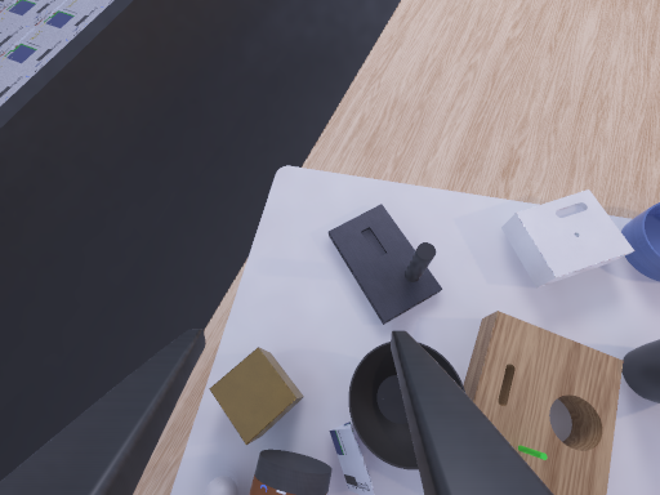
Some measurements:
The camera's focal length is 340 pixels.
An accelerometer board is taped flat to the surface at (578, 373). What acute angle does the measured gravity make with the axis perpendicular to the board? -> 0°.
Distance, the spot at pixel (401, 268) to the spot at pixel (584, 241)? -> 18 centimetres.
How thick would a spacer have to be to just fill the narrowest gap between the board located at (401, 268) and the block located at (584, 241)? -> 10 centimetres.
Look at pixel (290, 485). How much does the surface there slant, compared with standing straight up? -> 85°.
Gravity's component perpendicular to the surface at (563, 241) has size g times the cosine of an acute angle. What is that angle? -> 0°.
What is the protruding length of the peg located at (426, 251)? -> 7 centimetres.
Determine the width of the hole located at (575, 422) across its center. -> 4 centimetres.
